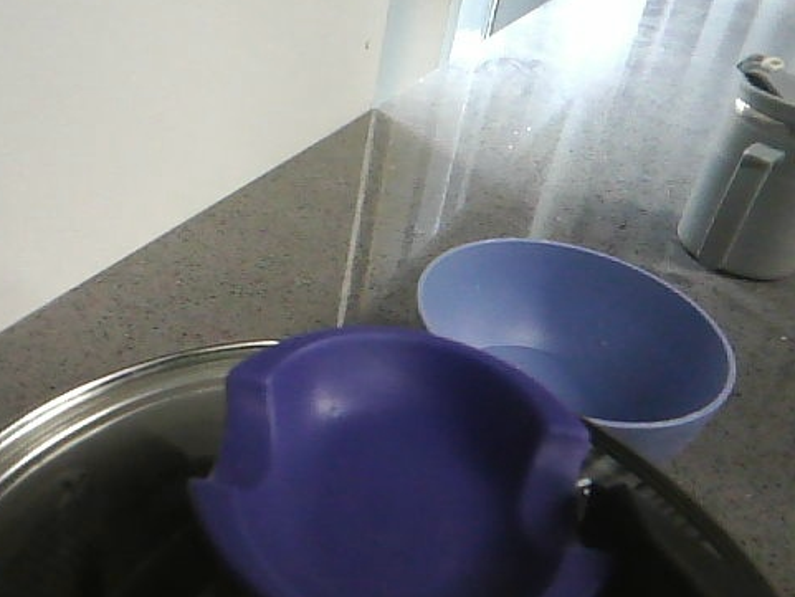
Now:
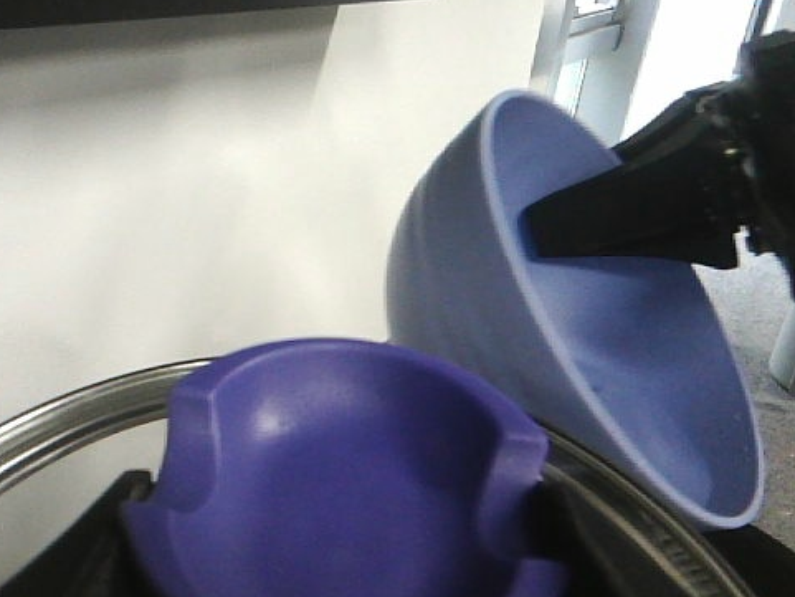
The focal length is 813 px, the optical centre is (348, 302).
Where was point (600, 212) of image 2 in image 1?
moved
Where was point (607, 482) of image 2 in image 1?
moved
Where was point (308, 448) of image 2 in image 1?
moved
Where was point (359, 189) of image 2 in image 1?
out of view
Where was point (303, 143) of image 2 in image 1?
out of view
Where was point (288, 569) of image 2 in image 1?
moved
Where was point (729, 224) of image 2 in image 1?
moved
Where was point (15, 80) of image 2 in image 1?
out of view
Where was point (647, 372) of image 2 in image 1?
moved
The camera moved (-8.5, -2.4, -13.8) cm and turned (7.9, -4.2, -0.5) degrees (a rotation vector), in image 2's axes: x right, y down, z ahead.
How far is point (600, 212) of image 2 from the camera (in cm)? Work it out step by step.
In image 1: it moved, so can't triangulate
Depth ≈ 30.1 cm
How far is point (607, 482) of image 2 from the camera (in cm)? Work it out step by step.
In image 1: it moved, so can't triangulate
Depth ≈ 17.8 cm
